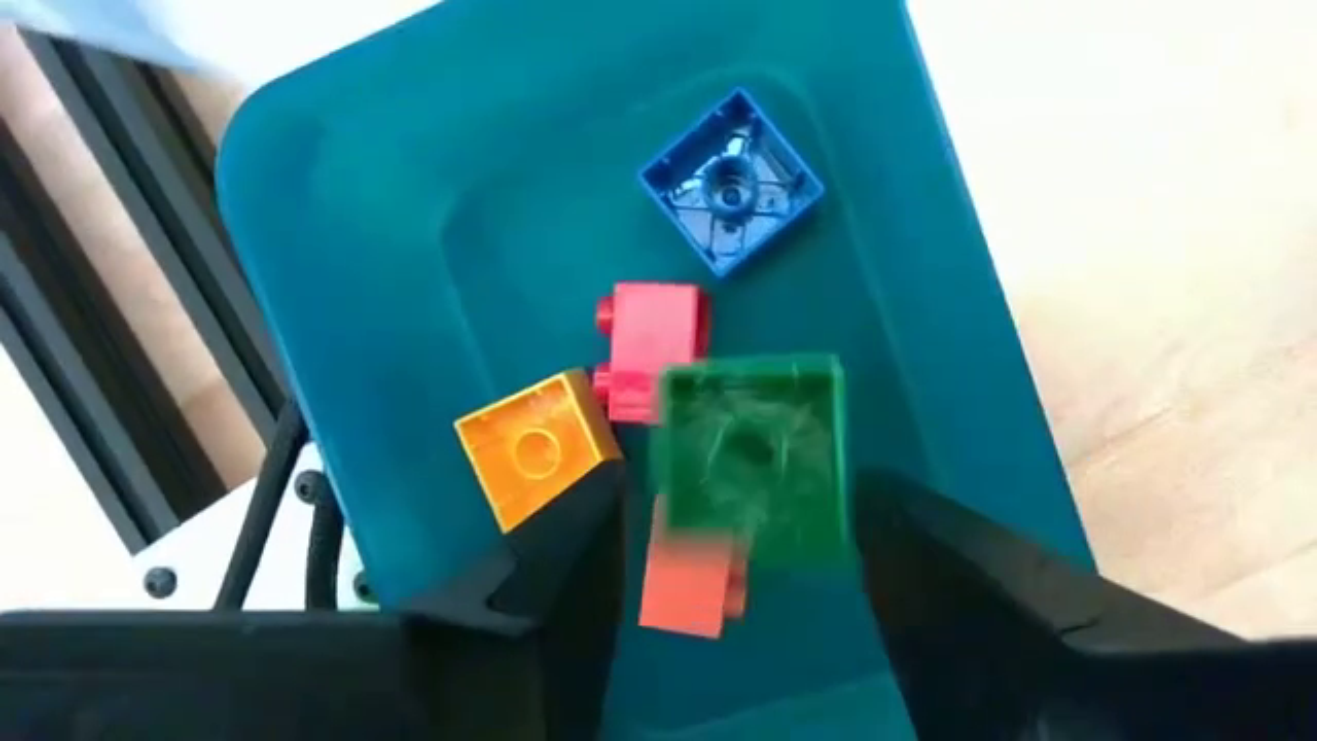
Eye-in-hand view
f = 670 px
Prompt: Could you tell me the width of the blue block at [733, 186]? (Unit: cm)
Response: About 3 cm

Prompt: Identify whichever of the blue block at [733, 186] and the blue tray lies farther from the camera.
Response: The blue tray

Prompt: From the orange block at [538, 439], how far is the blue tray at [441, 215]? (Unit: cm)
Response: About 7 cm

